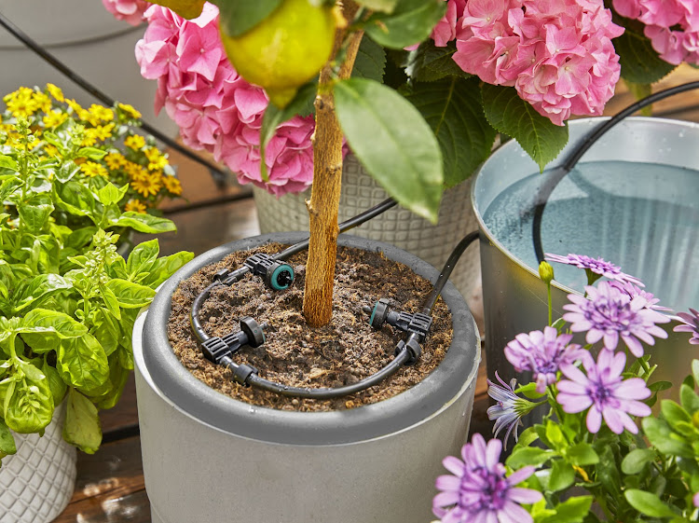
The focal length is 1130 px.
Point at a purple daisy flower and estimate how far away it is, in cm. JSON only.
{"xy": [614, 318], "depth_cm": 75.4}
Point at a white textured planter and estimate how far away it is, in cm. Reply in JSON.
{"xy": [389, 223], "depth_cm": 114.7}
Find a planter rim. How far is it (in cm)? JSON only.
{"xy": [308, 422], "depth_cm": 77.2}
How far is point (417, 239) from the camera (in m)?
1.167
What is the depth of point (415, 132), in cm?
63.3
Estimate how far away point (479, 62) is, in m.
0.988
